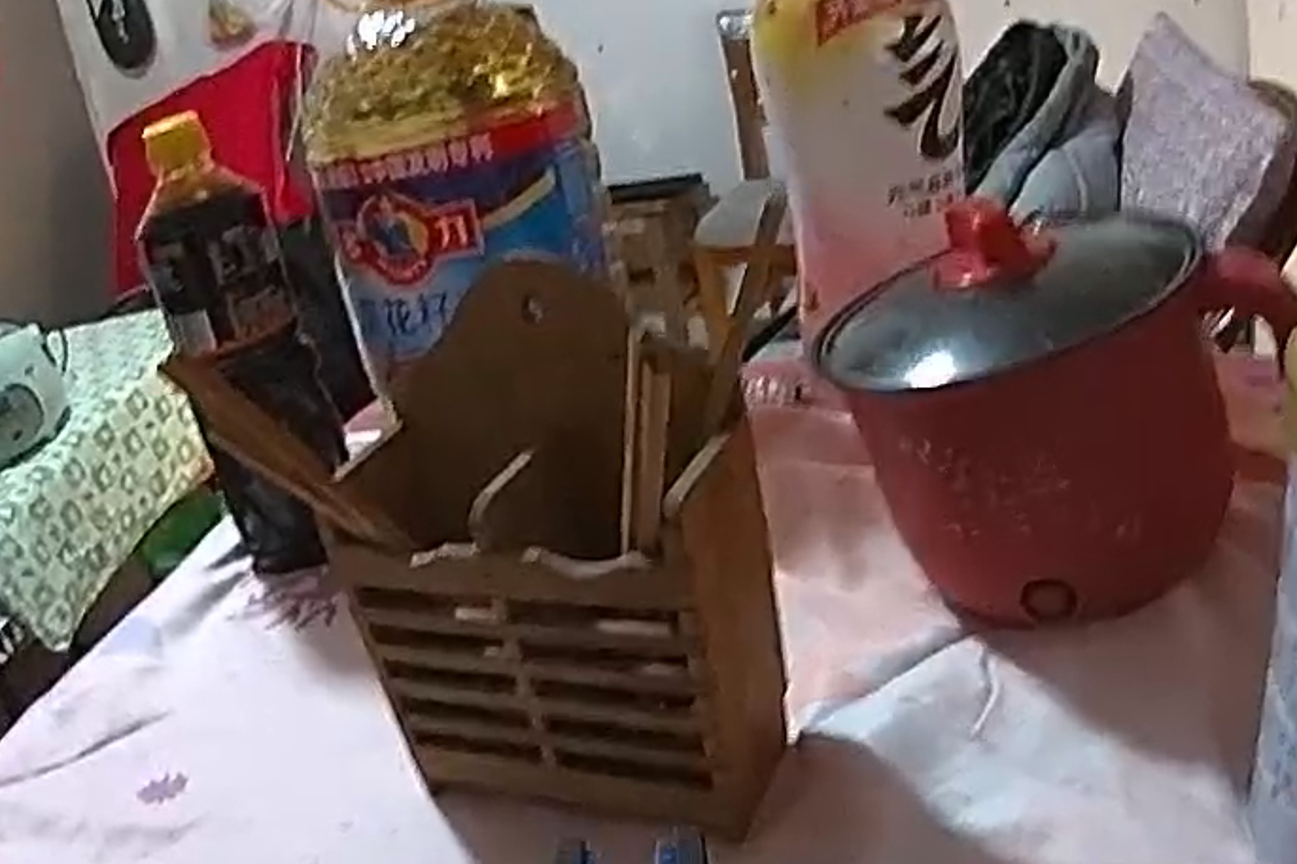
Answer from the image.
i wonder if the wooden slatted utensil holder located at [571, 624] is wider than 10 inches no
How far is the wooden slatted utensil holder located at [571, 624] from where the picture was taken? 15.2 inches.
